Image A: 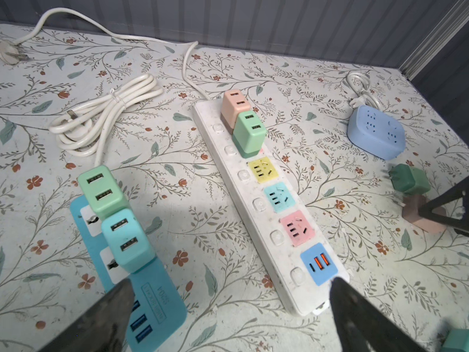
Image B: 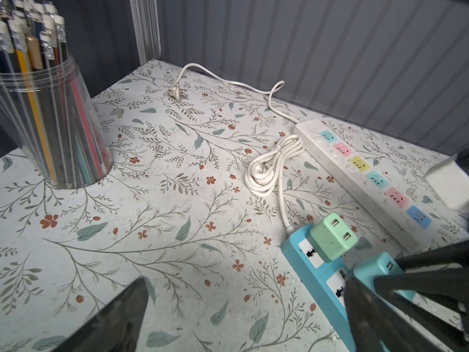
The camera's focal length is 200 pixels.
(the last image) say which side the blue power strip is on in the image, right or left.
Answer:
Right.
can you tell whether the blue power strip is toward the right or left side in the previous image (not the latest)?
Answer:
Left.
